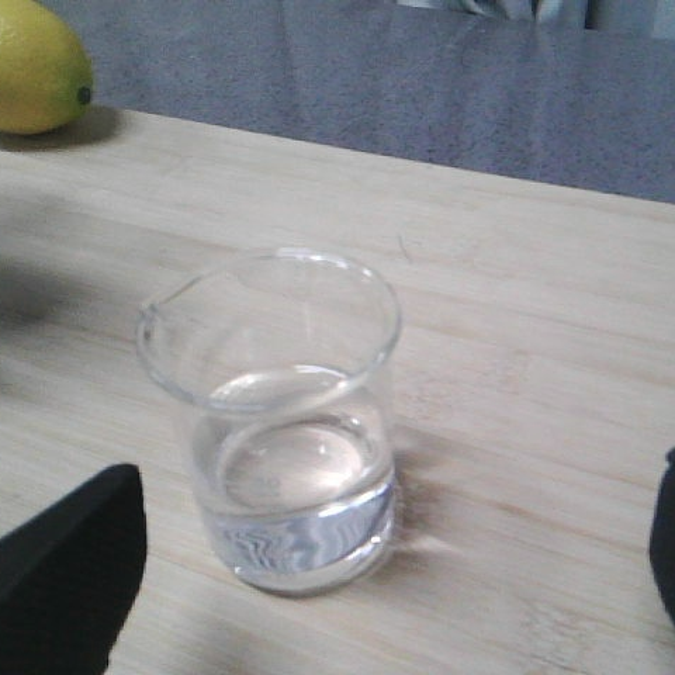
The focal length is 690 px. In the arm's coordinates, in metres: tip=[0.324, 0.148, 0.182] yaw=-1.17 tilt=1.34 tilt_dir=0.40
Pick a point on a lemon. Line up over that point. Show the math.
Lemon: at (23, 63)
Spot straight below the gripper: (419, 634)
Gap right in the image ≈ -0.163 m
Gap up in the image ≈ 0.235 m
Image right, in the arm's axes = (cos(yaw), sin(yaw)) = (cos(-1.17), sin(-1.17)) = (0.390, -0.921)
Image up, in the arm's axes = (-sin(yaw), cos(yaw)) = (0.921, 0.390)
Move = gap right × image right + gap up × image up = -0.163 × (0.390, -0.921) + 0.235 × (0.921, 0.390) = (0.153, 0.242) m
Target = tip + move = (0.324, 0.148) + (0.153, 0.242) = (0.477, 0.390) m
Length of the move = √(0.153² + 0.242²) = 0.286 m
Lined up before the move (within 0.02 m)? 0.286 ≥ 0.02, so no
